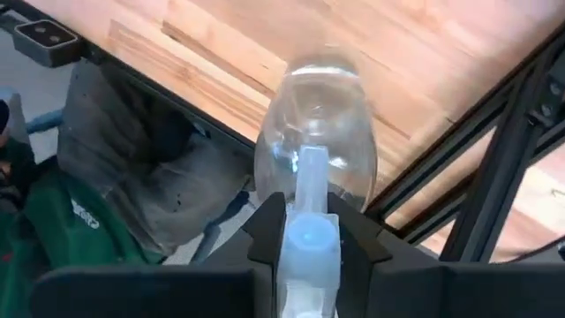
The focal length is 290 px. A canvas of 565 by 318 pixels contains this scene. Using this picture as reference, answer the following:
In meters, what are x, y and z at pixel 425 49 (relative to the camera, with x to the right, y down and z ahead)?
(0.135, -0.101, 0.266)

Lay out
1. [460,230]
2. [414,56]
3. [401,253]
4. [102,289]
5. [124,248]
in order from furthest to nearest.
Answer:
[124,248], [414,56], [460,230], [401,253], [102,289]

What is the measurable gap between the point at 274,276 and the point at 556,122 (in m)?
0.29

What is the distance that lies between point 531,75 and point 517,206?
15.1 cm

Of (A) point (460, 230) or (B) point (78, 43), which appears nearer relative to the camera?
(A) point (460, 230)

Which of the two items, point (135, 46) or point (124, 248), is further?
point (124, 248)

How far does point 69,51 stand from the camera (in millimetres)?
329

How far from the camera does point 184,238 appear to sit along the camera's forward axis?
80.6 cm

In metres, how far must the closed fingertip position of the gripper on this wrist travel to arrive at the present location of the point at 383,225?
0.31

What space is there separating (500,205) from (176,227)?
716 millimetres

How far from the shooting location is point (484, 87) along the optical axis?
0.27 metres

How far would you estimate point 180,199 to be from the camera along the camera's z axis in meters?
0.71

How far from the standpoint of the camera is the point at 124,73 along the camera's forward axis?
1.212 feet

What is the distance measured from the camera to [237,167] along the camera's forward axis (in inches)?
25.90

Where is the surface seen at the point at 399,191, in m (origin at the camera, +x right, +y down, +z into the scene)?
(0.141, 0.039, 0.341)

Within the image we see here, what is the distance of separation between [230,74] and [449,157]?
25.5 centimetres

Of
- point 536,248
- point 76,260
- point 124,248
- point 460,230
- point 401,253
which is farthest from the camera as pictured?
point 124,248

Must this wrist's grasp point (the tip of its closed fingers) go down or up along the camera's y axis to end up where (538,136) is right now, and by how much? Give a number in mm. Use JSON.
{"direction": "up", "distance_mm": 36}

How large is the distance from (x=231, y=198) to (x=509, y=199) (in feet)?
1.91

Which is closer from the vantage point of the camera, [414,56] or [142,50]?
[414,56]

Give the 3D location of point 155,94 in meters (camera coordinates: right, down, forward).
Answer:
(-0.164, -0.084, 0.378)

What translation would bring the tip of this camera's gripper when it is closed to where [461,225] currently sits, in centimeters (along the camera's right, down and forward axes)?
(12.8, 3.3, 11.0)

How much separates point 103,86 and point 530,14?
0.73 meters

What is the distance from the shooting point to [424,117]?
300mm

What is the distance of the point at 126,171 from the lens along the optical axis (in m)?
0.75

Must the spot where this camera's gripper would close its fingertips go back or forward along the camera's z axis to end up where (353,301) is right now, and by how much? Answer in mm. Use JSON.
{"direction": "back", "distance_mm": 39}

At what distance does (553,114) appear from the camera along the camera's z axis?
8.89 inches
